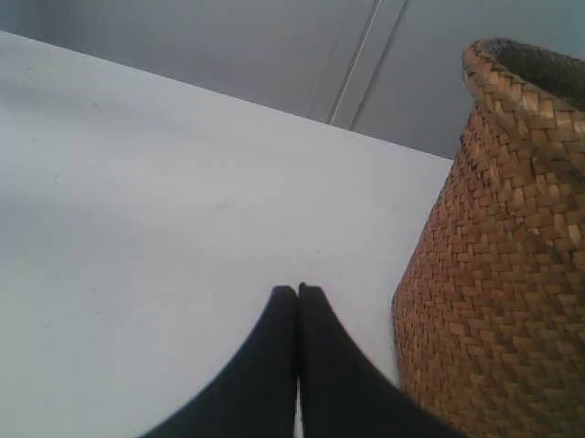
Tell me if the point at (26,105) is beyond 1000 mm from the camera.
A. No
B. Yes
A
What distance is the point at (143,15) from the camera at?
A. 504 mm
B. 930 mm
B
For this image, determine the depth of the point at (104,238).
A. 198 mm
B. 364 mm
B
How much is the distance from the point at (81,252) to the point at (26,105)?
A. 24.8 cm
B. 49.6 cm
A
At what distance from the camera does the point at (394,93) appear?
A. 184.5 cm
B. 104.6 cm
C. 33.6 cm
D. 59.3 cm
B
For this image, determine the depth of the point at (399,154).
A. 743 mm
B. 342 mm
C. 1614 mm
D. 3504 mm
A
